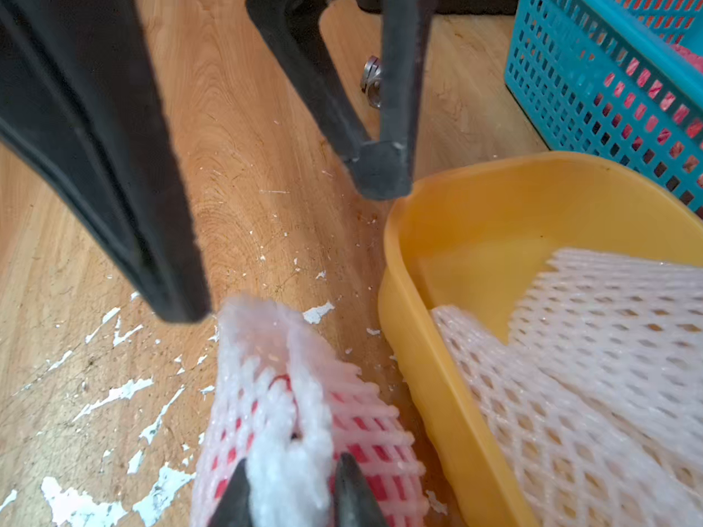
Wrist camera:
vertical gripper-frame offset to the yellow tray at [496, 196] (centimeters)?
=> 2.3 cm up
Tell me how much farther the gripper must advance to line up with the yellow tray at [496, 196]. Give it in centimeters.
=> 14.6 cm
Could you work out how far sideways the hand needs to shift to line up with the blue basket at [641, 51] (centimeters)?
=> 18.7 cm to the right
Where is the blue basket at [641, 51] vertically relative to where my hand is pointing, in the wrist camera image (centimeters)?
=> 9.3 cm up
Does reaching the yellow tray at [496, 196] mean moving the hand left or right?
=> right
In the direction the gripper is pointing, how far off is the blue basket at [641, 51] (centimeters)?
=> 17.1 cm
